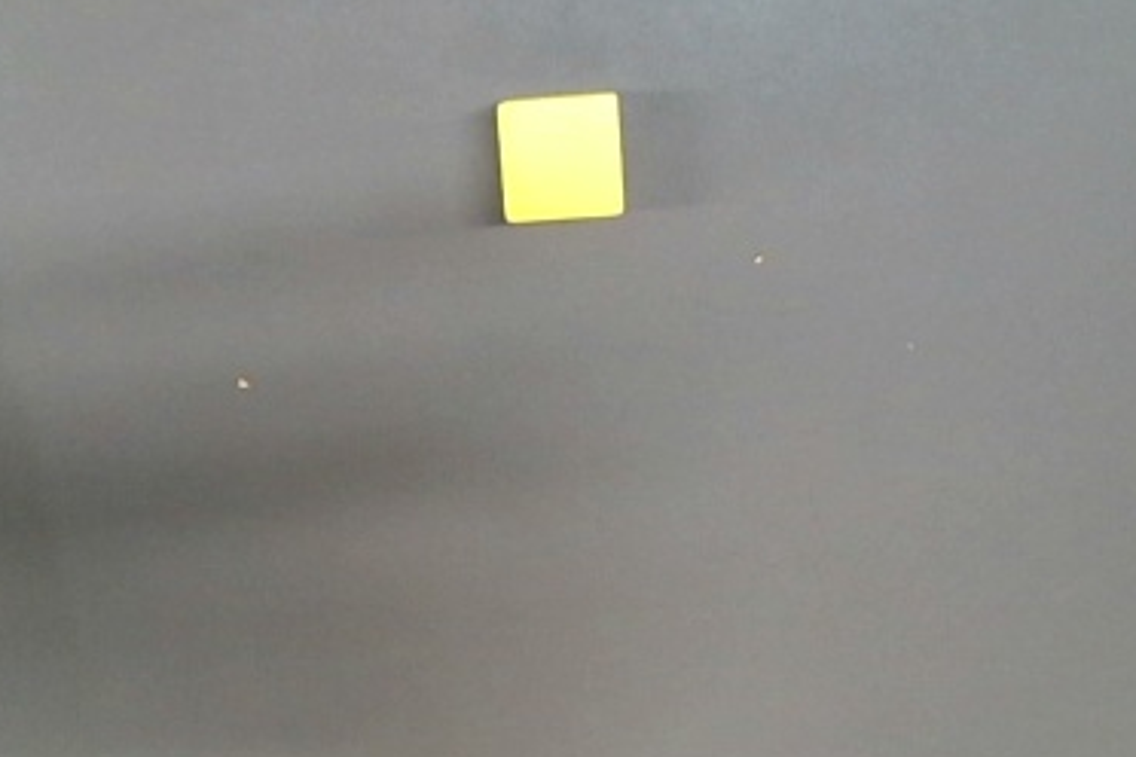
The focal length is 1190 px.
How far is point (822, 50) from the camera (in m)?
0.509
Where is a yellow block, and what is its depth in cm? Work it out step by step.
Pixel: (560, 141)
Edge pixels: (557, 96), (565, 217)
Span in the image = √((565 − 557)² + (217 − 96)²) = 121 px
Physical span ≈ 5.0 cm
Distance from the camera = focal length × physical span ÷ span in the image = 1190 × 5.0 ÷ 121 = 49.2 cm
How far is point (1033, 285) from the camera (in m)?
0.532
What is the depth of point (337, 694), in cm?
60.1
